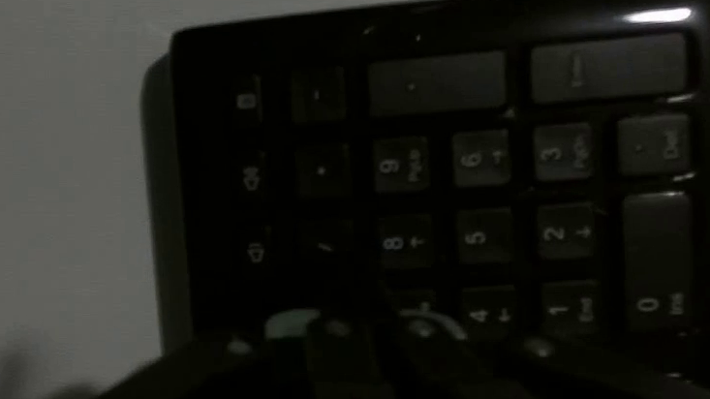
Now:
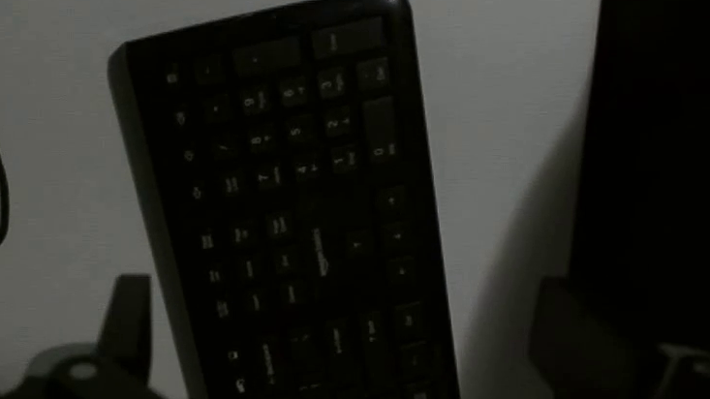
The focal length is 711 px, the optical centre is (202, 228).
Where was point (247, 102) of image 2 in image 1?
[385, 165]
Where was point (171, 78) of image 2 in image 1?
[246, 102]
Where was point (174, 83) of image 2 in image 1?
[250, 111]
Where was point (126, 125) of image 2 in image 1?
[159, 188]
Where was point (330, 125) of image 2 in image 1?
[549, 229]
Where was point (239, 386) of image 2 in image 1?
out of view
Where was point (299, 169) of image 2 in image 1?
[473, 315]
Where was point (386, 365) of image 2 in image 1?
out of view
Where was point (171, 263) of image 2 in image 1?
out of view
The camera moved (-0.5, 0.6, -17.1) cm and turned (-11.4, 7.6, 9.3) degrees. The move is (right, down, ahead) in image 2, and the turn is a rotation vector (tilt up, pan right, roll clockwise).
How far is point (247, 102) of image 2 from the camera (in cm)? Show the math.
Match in image 1: (385, 165)
Lens distortion: small
With the camera's turn undone = (385, 165) rotated by (11.4, -7.6, -9.3) degrees = (268, 0)
Parallax in y = 0 - 102 = -102 px
Pixels from centre = 0 - 228 = -228 px
Depth = (focal length * move down - pixels from centre * move ahead) / parallax = (711 * 0.6 - (-228) * (-17.1)) / (-102) = (426.6 - 3898.8) / (-102) = -3472.2 / (-102) = 34.0 cm
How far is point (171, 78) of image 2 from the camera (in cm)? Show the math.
Match in image 1: (246, 102)
Lens distortion: small
With the camera's turn undone = (246, 102) rotated by (11.4, -7.6, -9.3) degrees = (117, -49)
Parallax in y = -49 - 78 = -127 px
Pixels from centre = -49 - 228 = -277 px
Depth = (focal length * move down - pixels from centre * move ahead) / parallax = (711 * 0.6 - (-277) * (-17.1)) / (-127) = (426.6 - 4736.7) / (-127) = -4310.1 / (-127) = 33.9 cm
